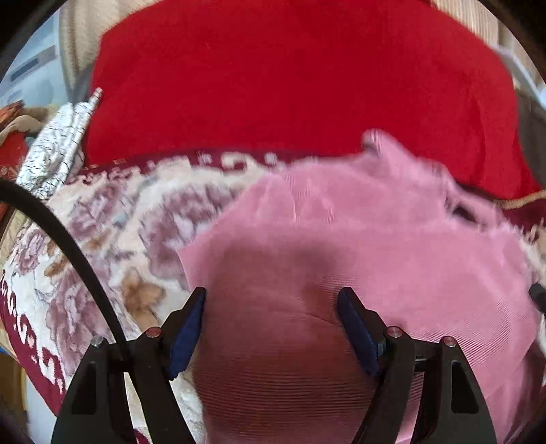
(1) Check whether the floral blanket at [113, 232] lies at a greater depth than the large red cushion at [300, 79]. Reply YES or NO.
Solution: NO.
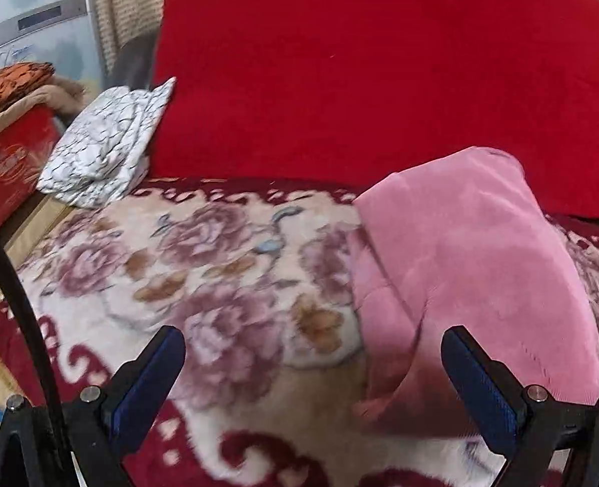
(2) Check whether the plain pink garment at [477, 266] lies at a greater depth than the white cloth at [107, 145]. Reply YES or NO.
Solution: NO.
